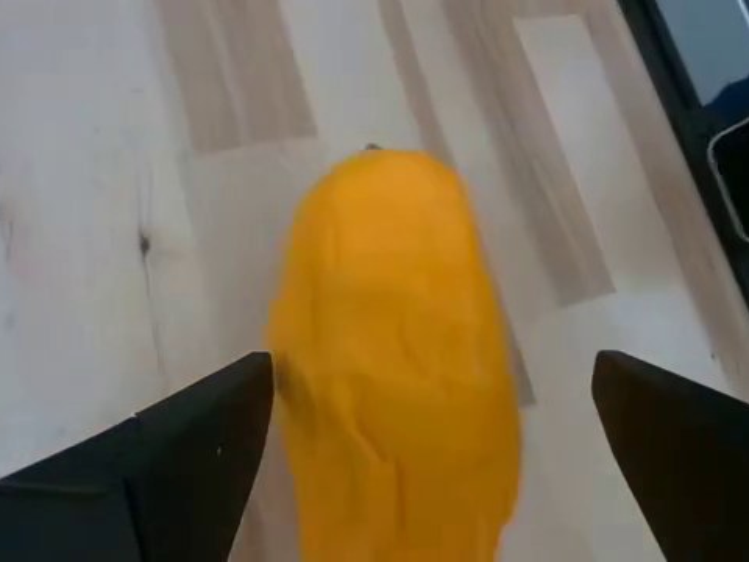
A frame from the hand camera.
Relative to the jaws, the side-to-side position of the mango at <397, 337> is 10 millimetres left.
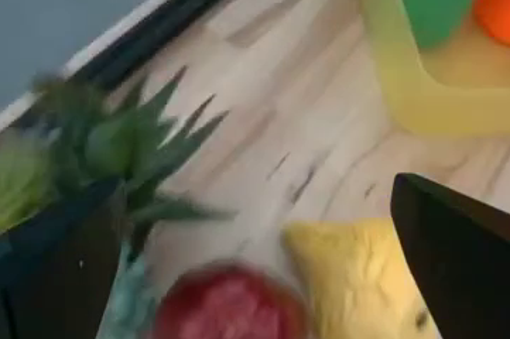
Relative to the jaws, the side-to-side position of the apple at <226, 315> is 10 millimetres left.
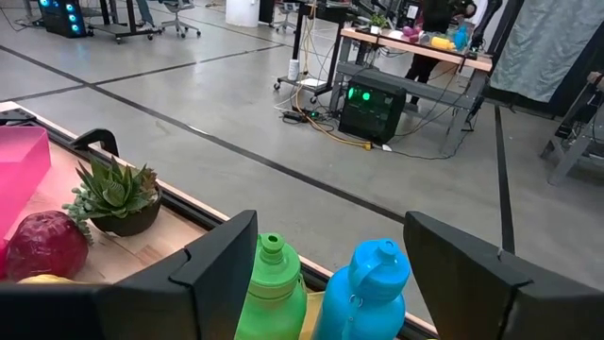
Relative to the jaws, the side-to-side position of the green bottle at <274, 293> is 31 millimetres left.
